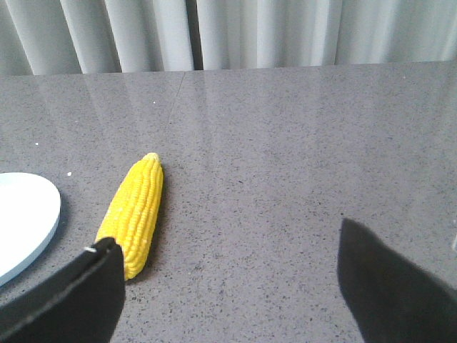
Query: Is the separation between the plate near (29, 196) and the tool tip below 180 millimetres? Reply YES or NO.
Result: NO.
Query: Along the line the hand is pointing, how far ahead of the fingertips does the corn lie, in mm? No need to be exact. Spell it out.
Result: Two hundred two millimetres.
Query: Test item: indicate whether the corn is located left or right of the gripper.
Result: Left.
